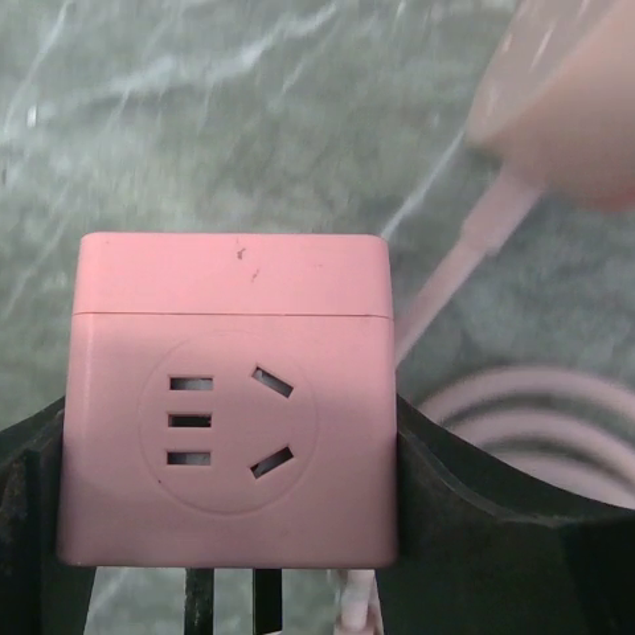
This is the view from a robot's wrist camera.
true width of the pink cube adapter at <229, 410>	5.7 cm.
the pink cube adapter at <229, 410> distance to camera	9.8 cm.
